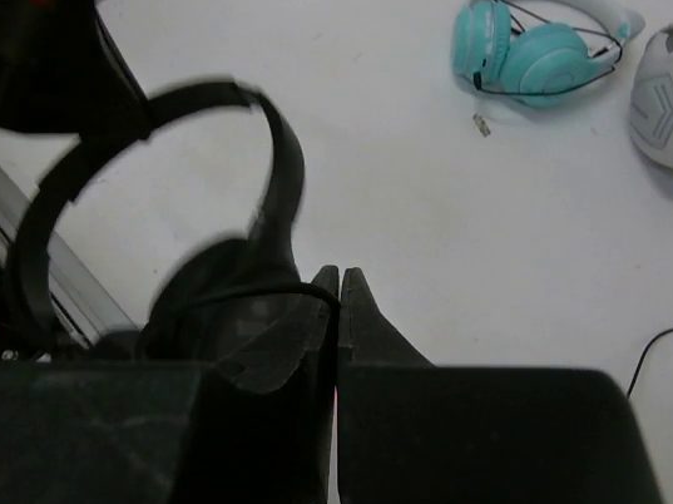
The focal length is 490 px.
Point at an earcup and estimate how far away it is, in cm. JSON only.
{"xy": [481, 33], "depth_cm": 49.0}
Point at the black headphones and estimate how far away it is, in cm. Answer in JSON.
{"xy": [233, 268], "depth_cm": 20.6}
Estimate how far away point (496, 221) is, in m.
0.468
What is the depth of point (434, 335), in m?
0.423
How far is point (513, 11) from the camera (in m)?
0.591
